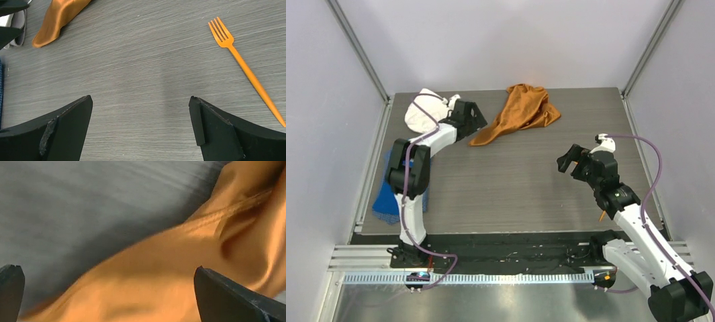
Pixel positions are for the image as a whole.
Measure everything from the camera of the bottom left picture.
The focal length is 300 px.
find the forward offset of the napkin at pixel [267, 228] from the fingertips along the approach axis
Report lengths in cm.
Roughly 5.5 centimeters.

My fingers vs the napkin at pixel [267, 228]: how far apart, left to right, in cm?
Right by 11.0 centimeters.

